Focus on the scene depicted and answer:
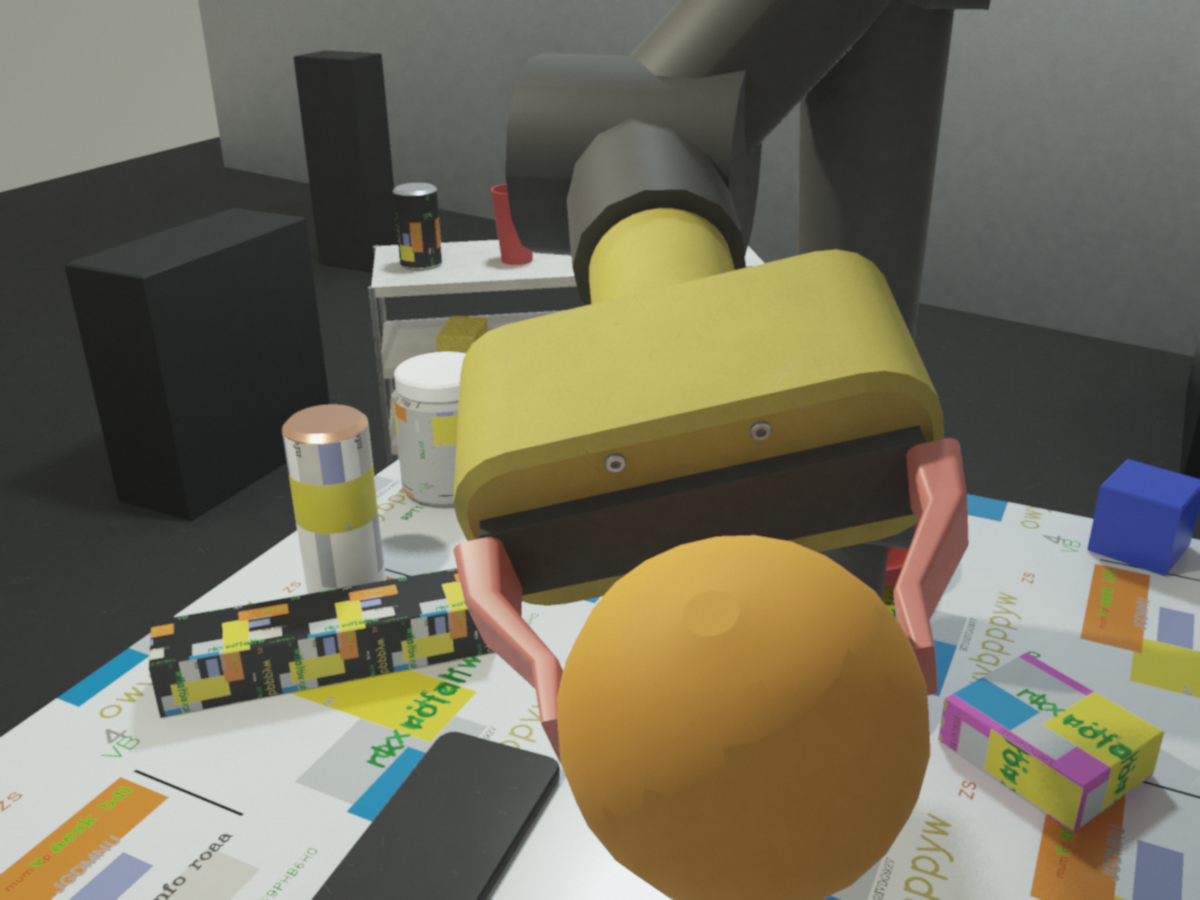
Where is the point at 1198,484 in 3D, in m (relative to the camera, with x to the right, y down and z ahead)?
(0.418, 0.024, 0.791)

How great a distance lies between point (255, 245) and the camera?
2422 mm

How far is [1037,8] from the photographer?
121.63 inches

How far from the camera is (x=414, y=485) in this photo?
34.65 inches

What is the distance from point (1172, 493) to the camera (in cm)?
78.0

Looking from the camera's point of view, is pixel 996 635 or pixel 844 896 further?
pixel 996 635

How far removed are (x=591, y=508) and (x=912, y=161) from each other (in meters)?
0.240

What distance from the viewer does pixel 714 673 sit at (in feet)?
0.633

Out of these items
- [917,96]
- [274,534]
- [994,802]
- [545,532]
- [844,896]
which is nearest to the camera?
[545,532]

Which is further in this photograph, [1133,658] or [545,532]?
[1133,658]

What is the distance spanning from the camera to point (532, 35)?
4.138 m

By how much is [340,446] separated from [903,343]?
0.491 metres

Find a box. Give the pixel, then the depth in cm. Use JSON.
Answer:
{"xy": [309, 641], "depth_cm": 67.1}

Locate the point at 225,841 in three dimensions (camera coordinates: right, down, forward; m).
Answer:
(-0.191, 0.199, 0.576)

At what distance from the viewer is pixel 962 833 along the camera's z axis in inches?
22.64

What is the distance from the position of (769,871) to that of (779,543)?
0.060 meters

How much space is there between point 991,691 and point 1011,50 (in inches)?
117.41

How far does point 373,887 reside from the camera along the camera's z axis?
1.765ft
